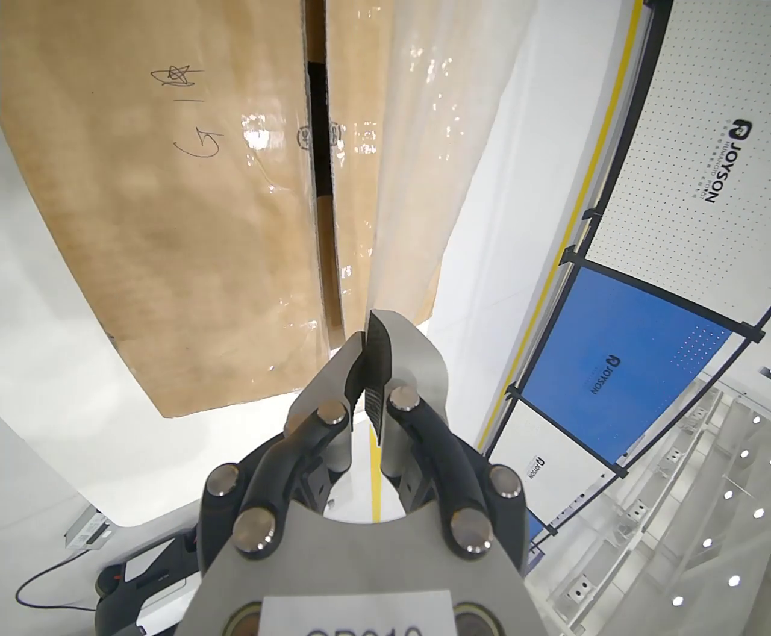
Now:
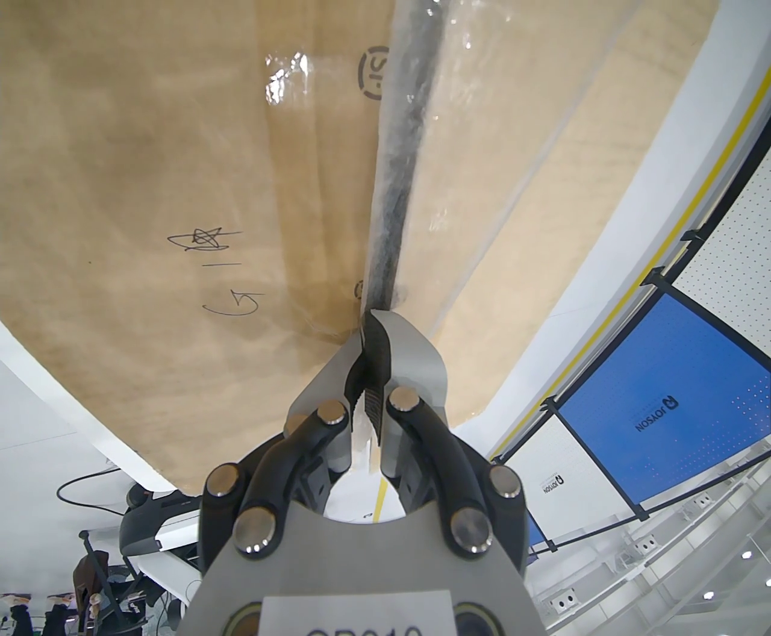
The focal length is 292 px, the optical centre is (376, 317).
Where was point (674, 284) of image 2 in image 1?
[587, 257]
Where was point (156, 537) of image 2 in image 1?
[138, 623]
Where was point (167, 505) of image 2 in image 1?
[143, 584]
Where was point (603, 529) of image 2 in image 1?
[590, 500]
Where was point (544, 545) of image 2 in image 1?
[545, 533]
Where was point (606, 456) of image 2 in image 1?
[574, 427]
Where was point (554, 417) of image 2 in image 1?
[519, 402]
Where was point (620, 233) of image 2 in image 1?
[530, 221]
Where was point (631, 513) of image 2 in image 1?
[611, 474]
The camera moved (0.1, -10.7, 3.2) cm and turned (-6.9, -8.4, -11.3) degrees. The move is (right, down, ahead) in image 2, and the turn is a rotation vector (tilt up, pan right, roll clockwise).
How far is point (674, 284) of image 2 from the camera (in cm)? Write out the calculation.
In image 1: (587, 257)
Lens distortion: too large to triangulate
Depth by eye ~ 165.6 cm
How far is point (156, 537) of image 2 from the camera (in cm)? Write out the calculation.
In image 1: (138, 623)
Lens distortion: too large to triangulate
Depth by eye ~ 115.6 cm
